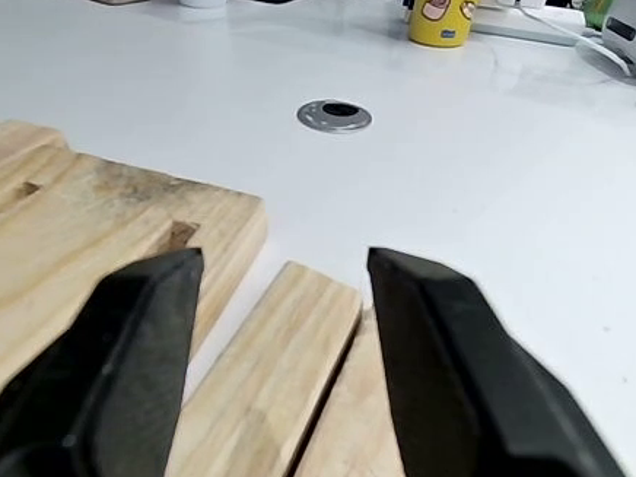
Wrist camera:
What's the distance between the spot at 623,260 and the spot at 178,2?
[1] 277cm
[2] 64cm
[3] 133cm
[4] 31cm
-> 2
Please report how much more distance separates the camera from the spot at 178,2 than from the spot at 188,234.
[1] 45cm
[2] 66cm
-> 1
Which is at less depth: the spot at 256,85 or the spot at 623,260?
[1] the spot at 256,85
[2] the spot at 623,260
-> 2
What's the 3D distance the spot at 67,293 to the spot at 256,85?
[1] 30cm
[2] 8cm
[3] 15cm
[4] 58cm
-> 1
How far off is the spot at 603,264 from whoever took this picture?
[1] 35cm
[2] 17cm
[3] 24cm
[4] 12cm
-> 3
Along the viewing direction, how far away is the spot at 67,293?
[1] 53cm
[2] 15cm
[3] 29cm
[4] 99cm
-> 2
